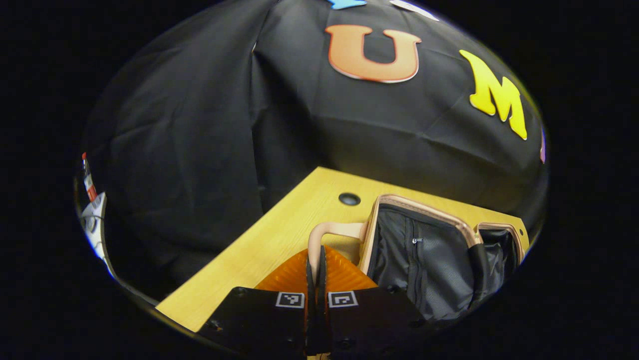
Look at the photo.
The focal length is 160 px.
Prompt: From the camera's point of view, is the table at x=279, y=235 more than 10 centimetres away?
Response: yes

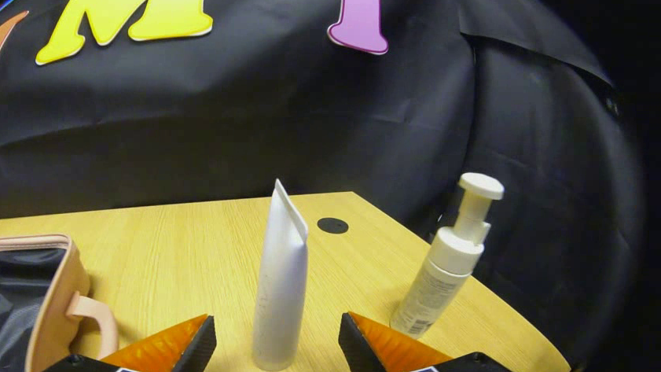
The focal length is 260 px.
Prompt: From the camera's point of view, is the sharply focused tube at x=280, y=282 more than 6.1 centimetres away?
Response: yes

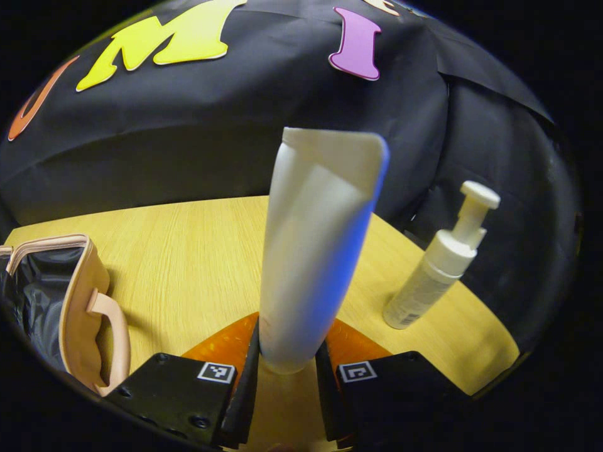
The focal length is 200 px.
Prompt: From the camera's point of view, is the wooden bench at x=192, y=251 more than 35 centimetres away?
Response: no

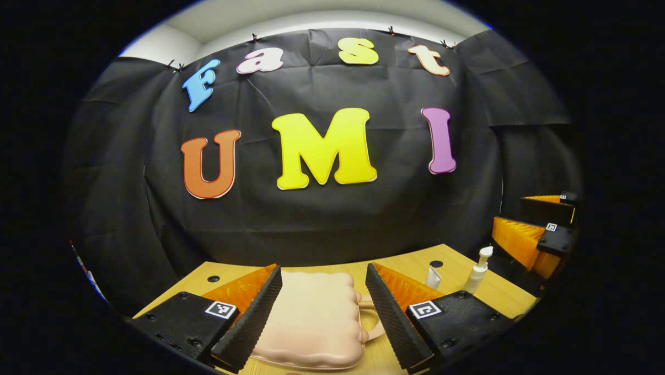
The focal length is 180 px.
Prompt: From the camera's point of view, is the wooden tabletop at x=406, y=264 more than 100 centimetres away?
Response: no

